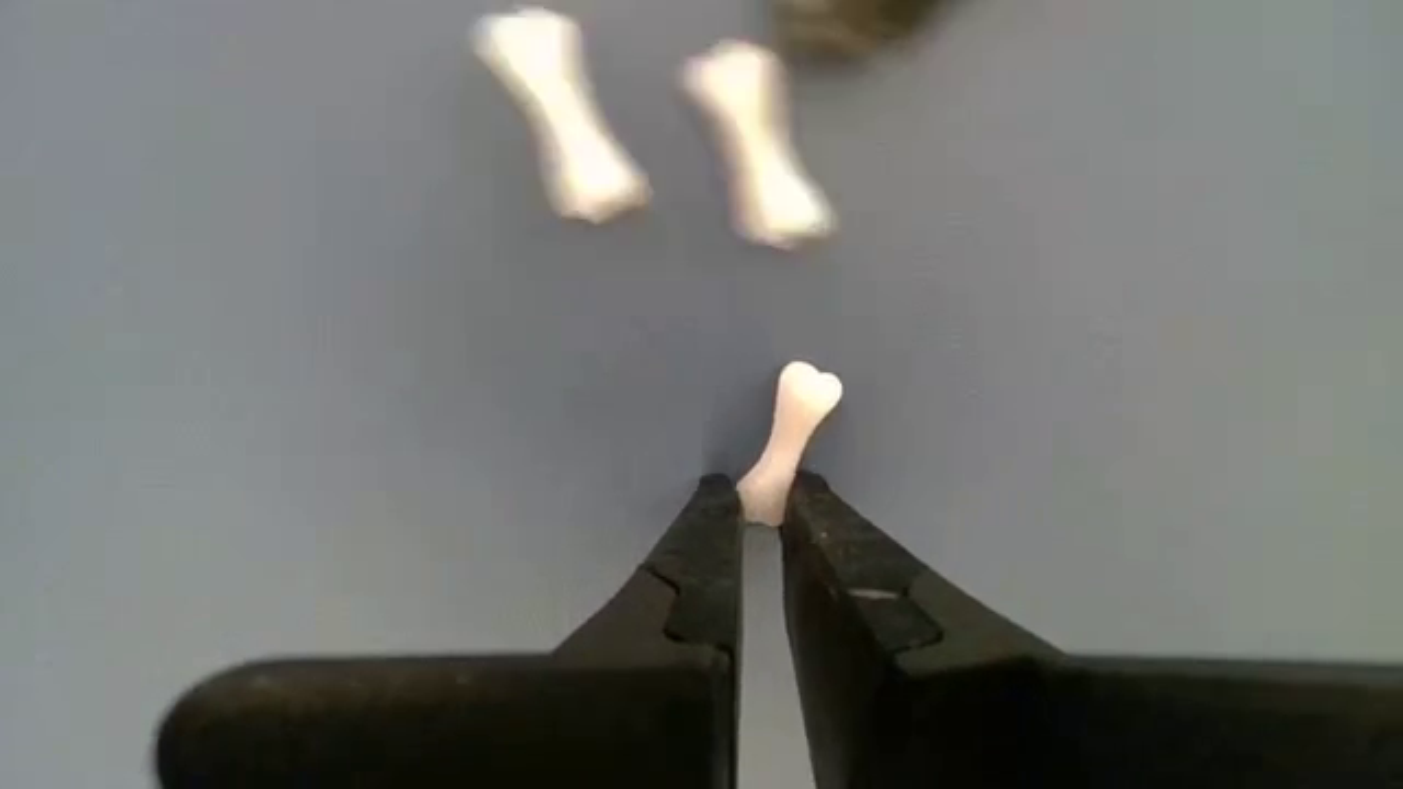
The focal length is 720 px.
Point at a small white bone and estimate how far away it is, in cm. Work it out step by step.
Location: (783, 439)
Opposite edges: (751, 520), (817, 372)
Span in the image = √((817 − 751)² + (520 − 372)²) = 162 px
Actual span ≈ 2.4 cm
Distance = focal length × actual span ÷ span in the image = 720 × 2.4 ÷ 162 = 10.7 cm
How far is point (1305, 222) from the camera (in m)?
0.102
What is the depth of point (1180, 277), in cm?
10.3
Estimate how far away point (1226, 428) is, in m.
0.111
